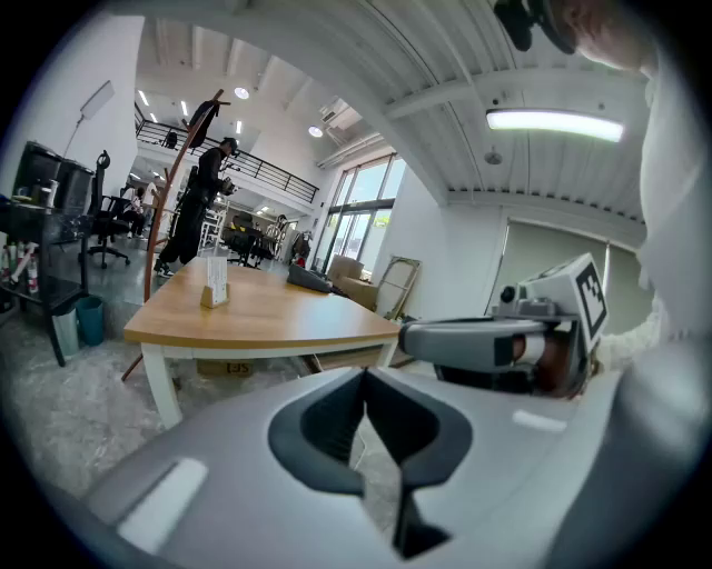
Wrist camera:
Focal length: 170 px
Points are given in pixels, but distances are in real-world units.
distance between the point at <447, 187> and the point at <345, 301> - 9.7 ft
distance between the point at <446, 289> and the point at <455, 256> - 1.9 ft
distance between the point at <241, 195> and the point at <245, 178> - 2.0 ft
the point at <345, 301> distance from viewpoint - 3.5 ft
